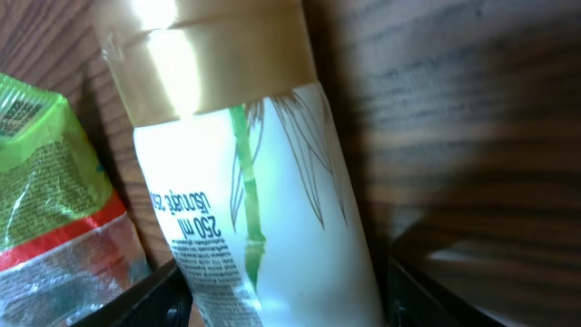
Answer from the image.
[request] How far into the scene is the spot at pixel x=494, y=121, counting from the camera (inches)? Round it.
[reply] around 3 inches
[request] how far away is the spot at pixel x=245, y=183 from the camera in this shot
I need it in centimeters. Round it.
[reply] around 6 centimeters
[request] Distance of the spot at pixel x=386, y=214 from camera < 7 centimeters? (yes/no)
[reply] no
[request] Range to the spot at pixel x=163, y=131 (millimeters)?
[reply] around 64 millimeters
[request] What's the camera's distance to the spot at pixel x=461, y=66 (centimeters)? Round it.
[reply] around 7 centimeters
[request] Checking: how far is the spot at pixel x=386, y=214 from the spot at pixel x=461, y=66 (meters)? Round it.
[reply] around 0.05 meters
